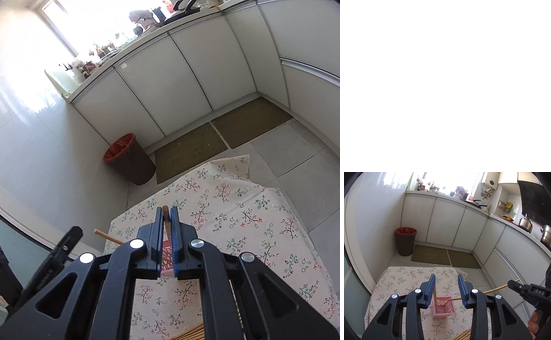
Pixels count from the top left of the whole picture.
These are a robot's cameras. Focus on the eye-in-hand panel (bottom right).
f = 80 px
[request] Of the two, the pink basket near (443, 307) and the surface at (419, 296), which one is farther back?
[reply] pink basket near (443, 307)
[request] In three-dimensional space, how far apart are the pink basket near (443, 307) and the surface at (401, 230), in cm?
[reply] 94.5
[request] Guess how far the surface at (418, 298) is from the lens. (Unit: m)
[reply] 0.071
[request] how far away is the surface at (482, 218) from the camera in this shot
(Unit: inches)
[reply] 40.0
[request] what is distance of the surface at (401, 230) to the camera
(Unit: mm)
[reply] 833
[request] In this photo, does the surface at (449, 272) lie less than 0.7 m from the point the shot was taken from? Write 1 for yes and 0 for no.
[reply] 1
